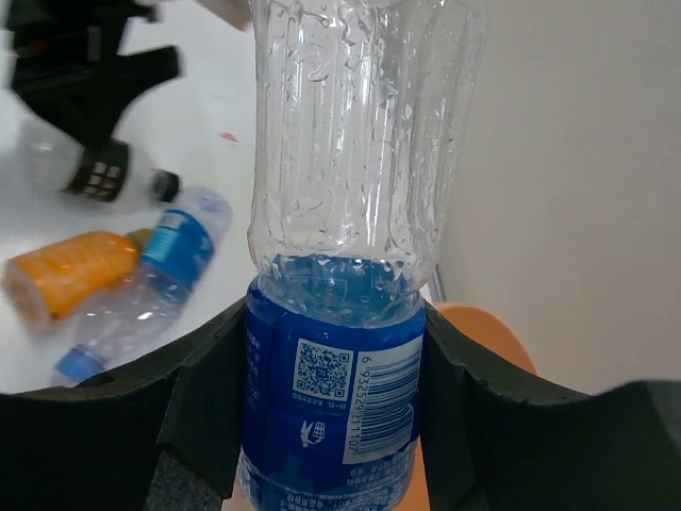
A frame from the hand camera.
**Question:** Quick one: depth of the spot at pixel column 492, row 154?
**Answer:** 64.7 centimetres

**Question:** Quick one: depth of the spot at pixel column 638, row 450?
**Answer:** 3.5 centimetres

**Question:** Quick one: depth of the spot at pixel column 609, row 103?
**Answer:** 51.6 centimetres

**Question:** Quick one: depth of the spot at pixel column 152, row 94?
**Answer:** 46.8 centimetres

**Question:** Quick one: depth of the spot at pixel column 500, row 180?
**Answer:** 63.8 centimetres

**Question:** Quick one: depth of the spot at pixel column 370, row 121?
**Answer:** 10.9 centimetres

